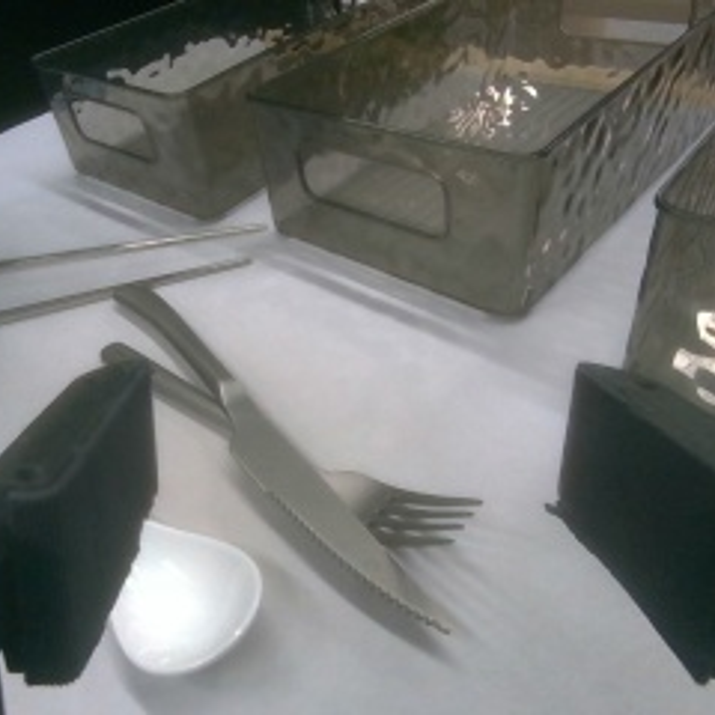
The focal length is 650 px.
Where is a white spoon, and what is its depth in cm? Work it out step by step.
Position in the image: (189, 600)
Edge pixels: (162, 673), (211, 539)
Apparent size = √((211 − 162)² + (673 − 539)²) = 143 px
Physical size ≈ 4.1 cm
Depth = focal length × physical size / apparent size = 650 × 4.1 / 143 = 18.6 cm
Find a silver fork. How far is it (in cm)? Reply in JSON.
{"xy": [409, 516], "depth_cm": 21.4}
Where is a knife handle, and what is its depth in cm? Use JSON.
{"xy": [135, 296], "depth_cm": 32.7}
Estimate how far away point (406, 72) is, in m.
0.394
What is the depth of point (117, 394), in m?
0.085
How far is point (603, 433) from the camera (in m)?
0.091
